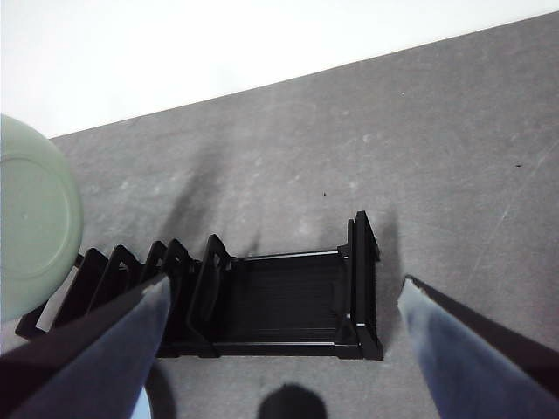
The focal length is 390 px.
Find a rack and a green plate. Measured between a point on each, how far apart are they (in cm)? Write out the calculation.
Rack: at (262, 301), depth ≈ 44.7 cm
Green plate: at (34, 218), depth ≈ 35.5 cm
Offset in the image plane ≈ 22.1 cm
Depth offset = 44.7 − 35.5 = 9.2 cm
Distance = √(offset in the image plane² + depth offset²) = √(22.1² + 9.2²) = 23.9 cm
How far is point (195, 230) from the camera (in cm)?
56.3
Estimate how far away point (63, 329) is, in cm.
9.0
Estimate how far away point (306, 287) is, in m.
0.438
